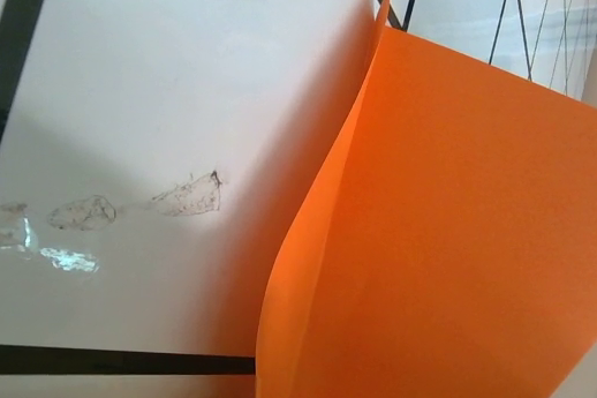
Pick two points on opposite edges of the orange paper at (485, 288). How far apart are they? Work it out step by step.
Real size ≈ 6.7 cm
Edges: (303, 206), (595, 337)
Apparent size = √((595 − 303)² + (337 − 206)²) = 320 px
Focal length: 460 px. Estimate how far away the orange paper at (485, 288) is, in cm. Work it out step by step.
Depth = focal length × real size / apparent size = 460 × 6.7 / 320 = 9.6 cm
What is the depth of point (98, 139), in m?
0.063
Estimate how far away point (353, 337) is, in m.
0.108
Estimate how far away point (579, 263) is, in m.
0.094
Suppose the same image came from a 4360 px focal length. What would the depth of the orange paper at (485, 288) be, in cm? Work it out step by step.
Depth = focal length × real size / apparent size = 4360 × 6.7 / 320 = 91.3 cm
